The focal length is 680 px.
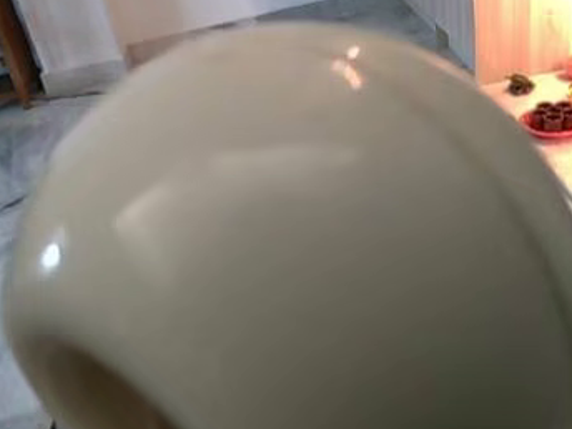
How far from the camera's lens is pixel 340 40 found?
6.8 cm

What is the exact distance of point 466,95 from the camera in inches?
2.89

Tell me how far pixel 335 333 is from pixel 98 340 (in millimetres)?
20

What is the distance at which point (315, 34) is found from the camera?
0.068 metres

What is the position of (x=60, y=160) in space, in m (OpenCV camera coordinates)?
(-0.022, -0.005, 0.065)

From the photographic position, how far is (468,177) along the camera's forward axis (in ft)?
0.188

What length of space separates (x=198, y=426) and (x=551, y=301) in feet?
0.102

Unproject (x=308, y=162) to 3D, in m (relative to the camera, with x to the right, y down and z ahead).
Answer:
(0.002, -0.004, 0.054)

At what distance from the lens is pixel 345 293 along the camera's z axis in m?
0.052

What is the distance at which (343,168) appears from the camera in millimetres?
54

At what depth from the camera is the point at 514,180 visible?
6.5cm

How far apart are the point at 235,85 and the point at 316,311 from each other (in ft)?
0.068

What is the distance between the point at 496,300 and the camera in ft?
0.182

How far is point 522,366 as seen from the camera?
5.7 centimetres

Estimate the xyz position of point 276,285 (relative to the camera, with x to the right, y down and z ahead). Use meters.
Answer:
(-0.001, 0.005, 0.052)

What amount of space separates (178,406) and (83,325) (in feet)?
0.035
